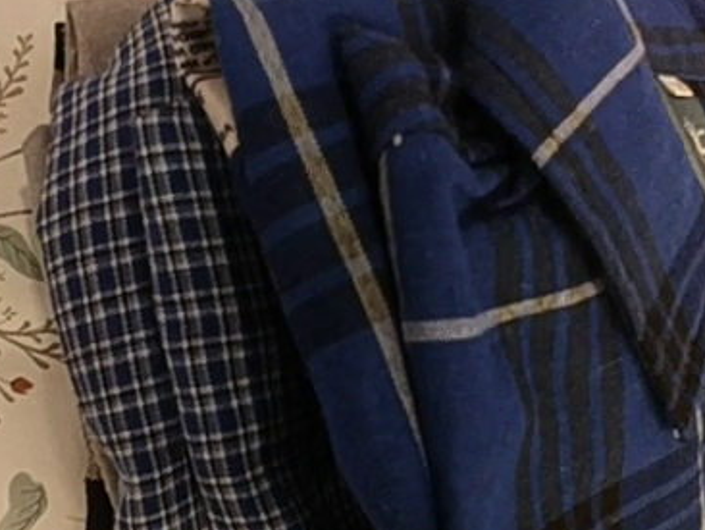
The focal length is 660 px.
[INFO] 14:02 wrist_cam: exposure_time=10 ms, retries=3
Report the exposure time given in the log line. The exposure time is 10 ms.
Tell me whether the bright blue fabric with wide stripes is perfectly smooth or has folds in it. The bright blue fabric has folds in it.
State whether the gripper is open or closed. Can't tell, no gripper visible
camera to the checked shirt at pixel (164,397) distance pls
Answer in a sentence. It's 4.7 in away.
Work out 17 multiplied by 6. 102
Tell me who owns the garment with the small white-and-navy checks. I can't tell from the photo who owns it.
